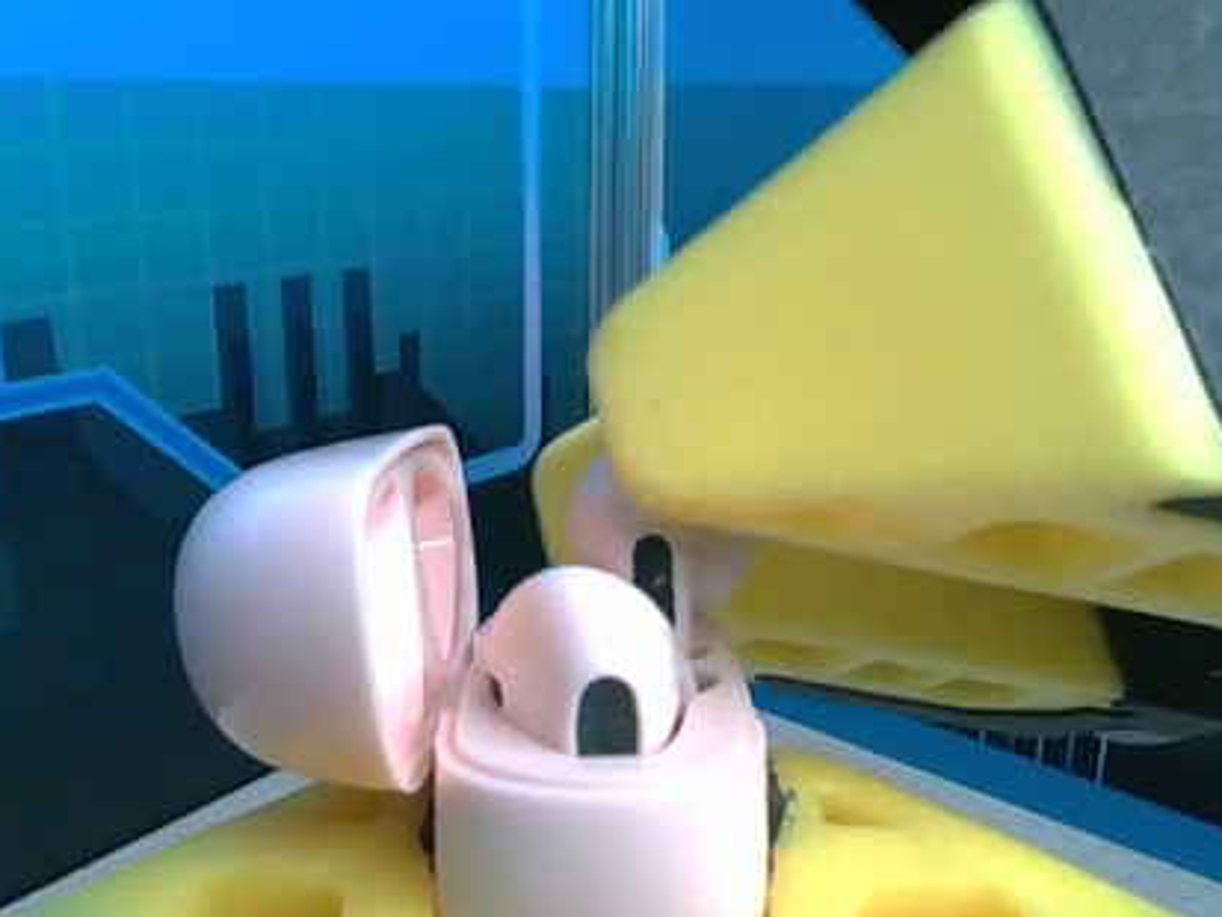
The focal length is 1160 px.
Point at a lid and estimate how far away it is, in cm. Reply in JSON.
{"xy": [329, 569], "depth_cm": 7.2}
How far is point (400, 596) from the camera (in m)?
0.075
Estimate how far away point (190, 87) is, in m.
0.591
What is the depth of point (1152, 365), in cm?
6.4
